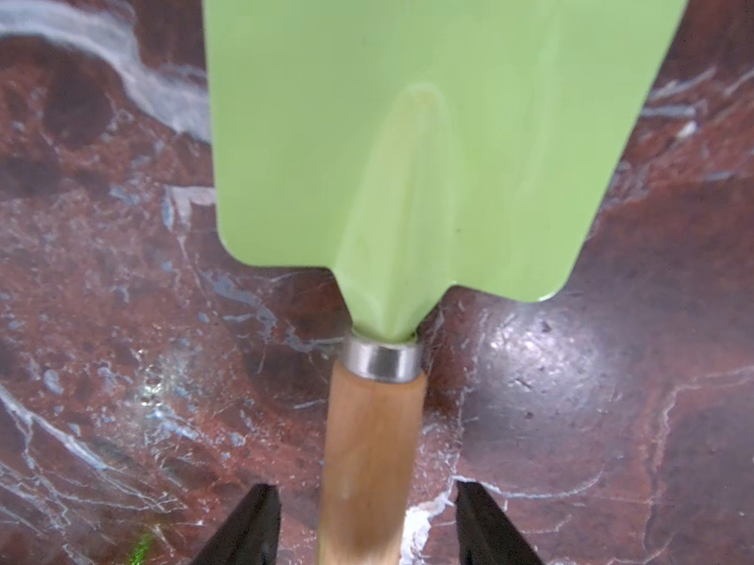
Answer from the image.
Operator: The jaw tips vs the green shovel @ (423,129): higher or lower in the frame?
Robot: Lower.
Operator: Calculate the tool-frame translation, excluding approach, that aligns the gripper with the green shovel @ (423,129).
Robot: 0.011 metres right and 0.087 metres up.
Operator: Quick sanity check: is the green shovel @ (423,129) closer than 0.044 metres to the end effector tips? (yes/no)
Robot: No.
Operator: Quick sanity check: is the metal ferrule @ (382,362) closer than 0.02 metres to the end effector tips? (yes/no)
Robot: No.
